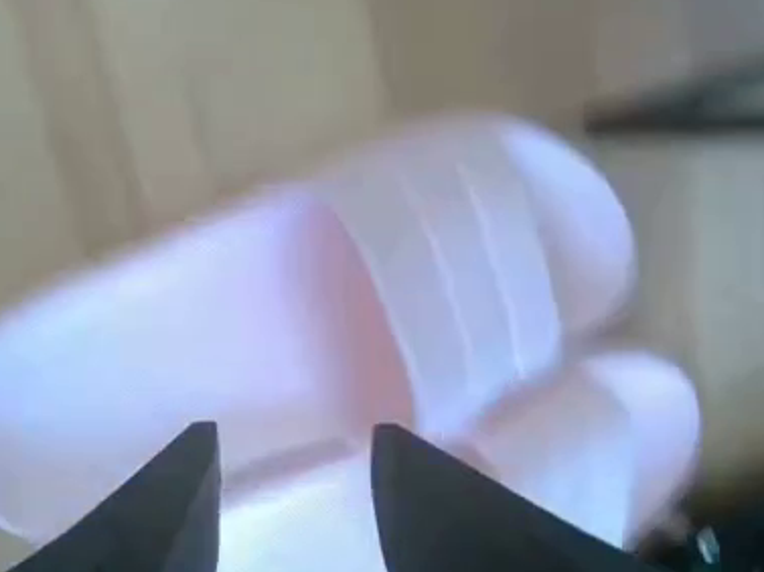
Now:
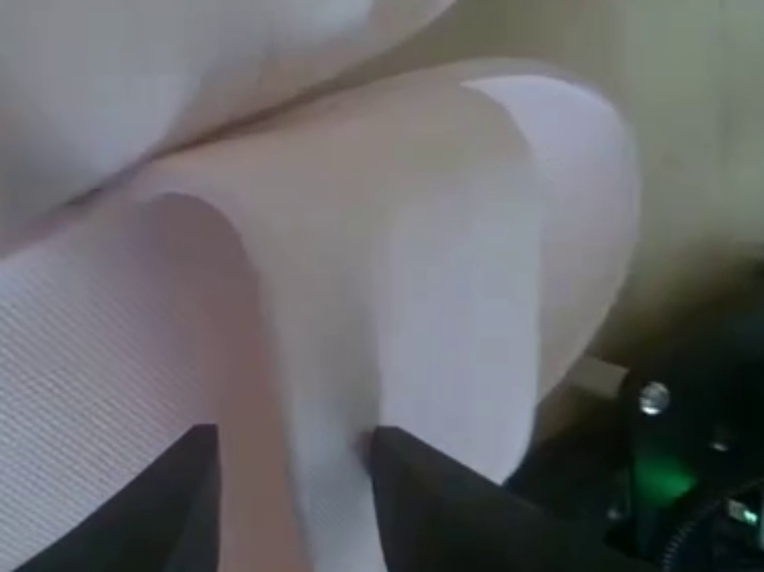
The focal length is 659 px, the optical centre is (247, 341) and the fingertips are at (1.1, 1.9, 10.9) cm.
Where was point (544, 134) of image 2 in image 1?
[635, 394]
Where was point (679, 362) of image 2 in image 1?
[733, 524]
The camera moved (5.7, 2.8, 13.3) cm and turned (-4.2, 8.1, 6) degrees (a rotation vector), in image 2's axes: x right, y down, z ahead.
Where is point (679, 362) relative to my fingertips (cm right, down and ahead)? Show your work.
Match in image 1: (733, 524)
Lens distortion: too large to triangulate
Estimated depth: about 20.0 cm
Right of the camera: about 13.3 cm
Down from the camera: about 0.6 cm
Offset = (right, down, depth) - fingertips = (13.3, 0.6, 20.0) - (1.1, 1.9, 10.9) = (12.2, -1.3, 9.1) cm
Between the fingers? no
